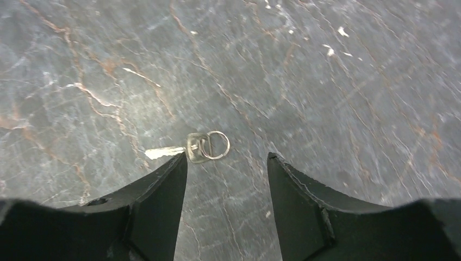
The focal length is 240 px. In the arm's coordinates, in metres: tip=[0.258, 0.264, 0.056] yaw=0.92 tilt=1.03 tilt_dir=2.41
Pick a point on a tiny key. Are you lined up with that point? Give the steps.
Tiny key: at (197, 154)
Going straight down, the gripper lands at: (219, 158)
Gap right in the picture ≈ -0.018 m
Gap up in the picture ≈ 0.004 m
Picture right, in the arm's axes = (cos(yaw), sin(yaw)) = (cos(0.92), sin(0.92)) = (0.606, 0.796)
Picture up, in the arm's axes = (-sin(yaw), cos(yaw)) = (-0.796, 0.606)
Move = gap right · picture right + gap up · picture up = -0.018 · (0.606, 0.796) + 0.004 · (-0.796, 0.606) = (-0.014, -0.012) m
Target = tip + move = (0.258, 0.264) + (-0.014, -0.012) = (0.244, 0.252) m
Length of the move = √((-0.014)² + (-0.012)²) = 0.018 m
Lined up (within 0.02 m)? 0.018 < 0.02, so yes
